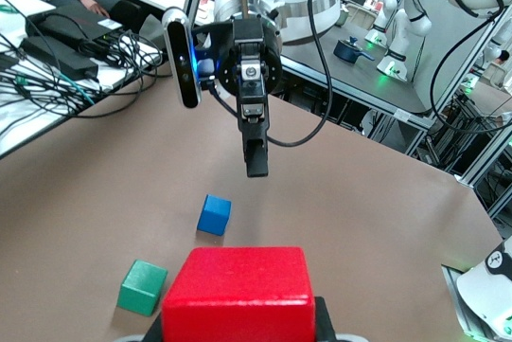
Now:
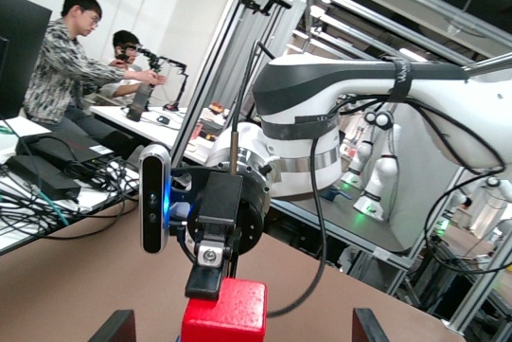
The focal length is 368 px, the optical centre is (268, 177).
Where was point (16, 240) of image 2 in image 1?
[51, 120]
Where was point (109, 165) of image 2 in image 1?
[121, 40]
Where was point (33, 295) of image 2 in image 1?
[78, 167]
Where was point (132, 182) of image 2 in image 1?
[146, 57]
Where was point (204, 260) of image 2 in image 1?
moved
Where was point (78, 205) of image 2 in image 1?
[99, 83]
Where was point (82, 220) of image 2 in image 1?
[106, 98]
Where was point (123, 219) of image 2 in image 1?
[144, 94]
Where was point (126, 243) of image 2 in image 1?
[150, 117]
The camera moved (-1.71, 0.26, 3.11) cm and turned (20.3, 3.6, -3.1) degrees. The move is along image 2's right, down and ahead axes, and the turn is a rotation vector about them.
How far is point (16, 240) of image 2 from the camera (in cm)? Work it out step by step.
In image 1: (51, 120)
Lens distortion: small
With the camera's turn undone = (51, 120) rotated by (-20.3, -3.6, 3.1) degrees = (18, 239)
Parallax in x = 18 - 16 = 2 px, too small to triangulate
Estimated depth ≈ 73.5 cm
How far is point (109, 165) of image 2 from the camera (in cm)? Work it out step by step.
In image 1: (121, 40)
Lens distortion: small
With the camera's turn undone = (121, 40) rotated by (-20.3, -3.6, 3.1) degrees = (108, 167)
Parallax in y = 167 - 165 = 2 px, too small to triangulate
Estimated depth ≈ 123.6 cm
